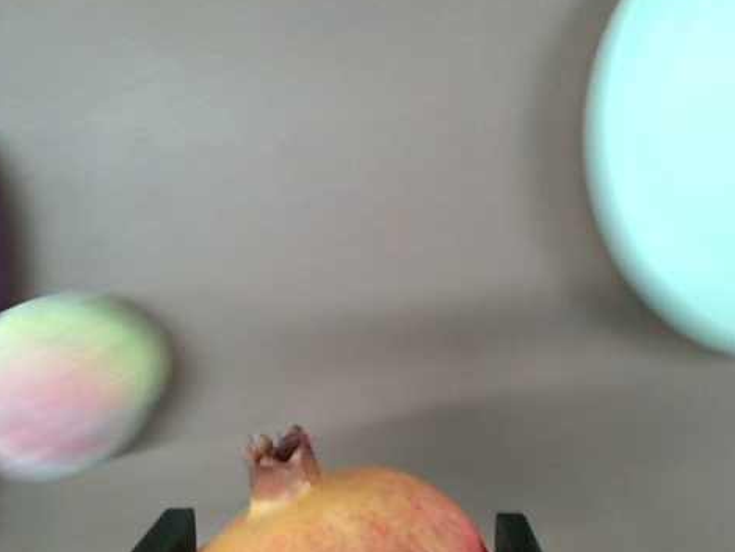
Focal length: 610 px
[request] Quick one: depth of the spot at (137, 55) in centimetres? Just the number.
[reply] 29
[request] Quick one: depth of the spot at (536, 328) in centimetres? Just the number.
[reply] 31
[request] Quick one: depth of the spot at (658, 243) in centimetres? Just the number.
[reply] 30
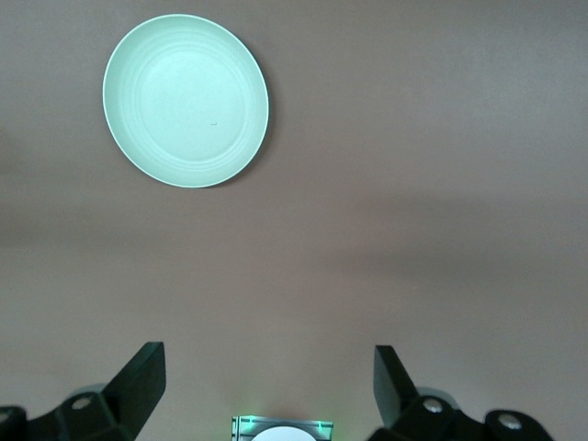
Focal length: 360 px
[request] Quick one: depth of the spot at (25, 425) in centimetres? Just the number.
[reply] 10
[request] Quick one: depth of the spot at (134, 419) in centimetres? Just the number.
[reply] 12
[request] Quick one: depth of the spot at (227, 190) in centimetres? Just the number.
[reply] 55
